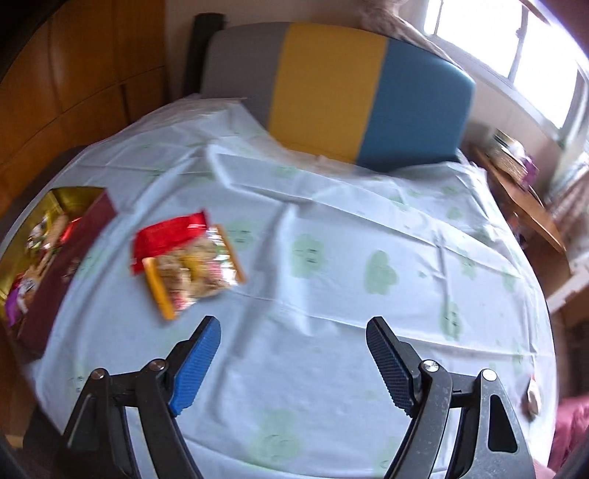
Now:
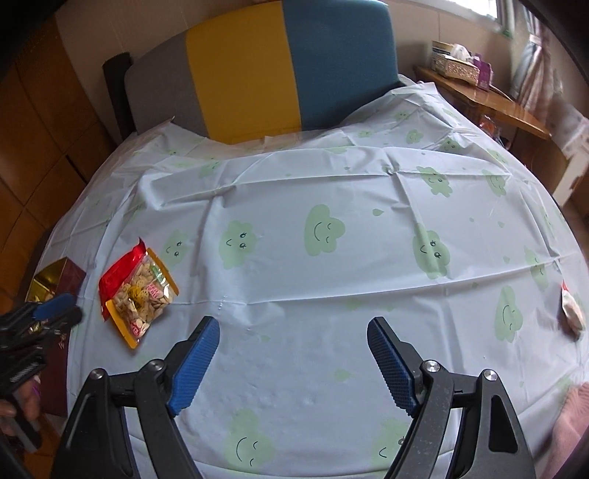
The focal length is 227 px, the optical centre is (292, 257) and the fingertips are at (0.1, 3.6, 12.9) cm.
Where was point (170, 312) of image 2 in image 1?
[223, 297]
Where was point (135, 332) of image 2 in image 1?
[176, 304]
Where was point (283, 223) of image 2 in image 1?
[350, 255]
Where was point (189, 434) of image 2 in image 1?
[217, 425]
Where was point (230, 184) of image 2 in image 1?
[308, 198]
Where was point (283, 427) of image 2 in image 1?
[313, 430]
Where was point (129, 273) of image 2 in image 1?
[185, 239]
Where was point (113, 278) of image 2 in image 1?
[160, 236]
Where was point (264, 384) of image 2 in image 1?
[306, 389]
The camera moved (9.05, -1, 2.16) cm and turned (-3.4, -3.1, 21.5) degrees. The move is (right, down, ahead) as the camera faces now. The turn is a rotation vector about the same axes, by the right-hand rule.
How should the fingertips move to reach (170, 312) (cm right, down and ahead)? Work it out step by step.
Same point in image 1: (223, 297)
Lens distortion: too large to triangulate
Depth by eye ~ 21.9 cm
Right of the camera ~ -13.5 cm
Down from the camera ~ 6.1 cm
From the fingertips = (right, down, depth) - fingertips = (-13.5, 6.1, 21.9) - (0.1, 3.6, 12.9) = (-13.6, 2.5, 9.0) cm
Between the fingers? no
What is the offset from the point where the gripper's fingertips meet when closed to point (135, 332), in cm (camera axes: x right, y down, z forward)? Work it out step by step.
Same point in image 1: (176, 304)
Lens distortion: too large to triangulate
Depth by eye ~ 19.5 cm
Right of the camera ~ -17.3 cm
Down from the camera ~ 8.3 cm
From the fingertips = (right, down, depth) - fingertips = (-17.3, 8.3, 19.5) - (0.1, 3.6, 12.9) = (-17.4, 4.7, 6.6) cm
Between the fingers? no
